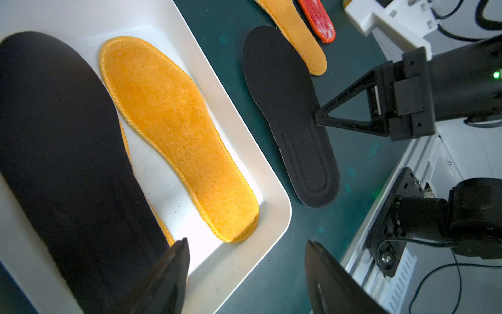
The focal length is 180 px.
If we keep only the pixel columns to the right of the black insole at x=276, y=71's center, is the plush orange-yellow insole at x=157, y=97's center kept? No
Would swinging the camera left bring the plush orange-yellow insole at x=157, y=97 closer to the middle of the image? Yes
